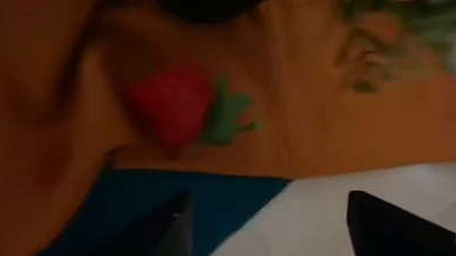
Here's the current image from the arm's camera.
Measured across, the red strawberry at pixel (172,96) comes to 0.030 m.
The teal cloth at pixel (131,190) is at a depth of 0.149 m.
